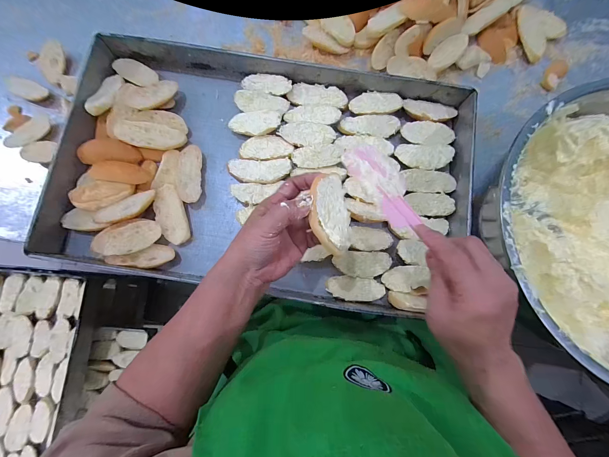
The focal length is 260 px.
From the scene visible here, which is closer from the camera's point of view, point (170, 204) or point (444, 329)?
point (444, 329)

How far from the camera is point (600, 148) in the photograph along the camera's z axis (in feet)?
1.20

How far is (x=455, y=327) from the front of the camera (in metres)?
0.22

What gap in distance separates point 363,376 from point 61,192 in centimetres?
48.2

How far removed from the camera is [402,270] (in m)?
0.39

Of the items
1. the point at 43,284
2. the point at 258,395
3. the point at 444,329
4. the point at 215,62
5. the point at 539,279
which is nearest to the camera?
the point at 258,395

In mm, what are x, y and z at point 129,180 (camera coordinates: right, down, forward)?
(-272, -75, 404)

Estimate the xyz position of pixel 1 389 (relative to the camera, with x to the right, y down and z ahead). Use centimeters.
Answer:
(-71.3, 37.8, 61.0)

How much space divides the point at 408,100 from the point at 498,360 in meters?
0.39

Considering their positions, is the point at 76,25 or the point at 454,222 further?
the point at 76,25

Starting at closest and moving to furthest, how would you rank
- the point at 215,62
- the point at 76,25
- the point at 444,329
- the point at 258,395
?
the point at 258,395
the point at 444,329
the point at 215,62
the point at 76,25

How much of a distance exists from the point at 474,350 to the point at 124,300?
2.725 ft

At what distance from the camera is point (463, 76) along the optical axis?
479 mm

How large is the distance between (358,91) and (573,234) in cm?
42.2

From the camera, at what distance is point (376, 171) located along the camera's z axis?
0.871 ft

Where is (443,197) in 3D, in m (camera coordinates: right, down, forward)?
(0.220, -0.049, 0.409)

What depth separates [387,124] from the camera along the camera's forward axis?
0.44 m

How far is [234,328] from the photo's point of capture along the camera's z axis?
270 millimetres

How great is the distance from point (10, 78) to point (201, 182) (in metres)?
0.40

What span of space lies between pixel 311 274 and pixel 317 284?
18mm

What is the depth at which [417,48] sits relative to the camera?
46.1 cm

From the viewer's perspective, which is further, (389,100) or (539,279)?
(389,100)

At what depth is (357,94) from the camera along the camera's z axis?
45.1 centimetres
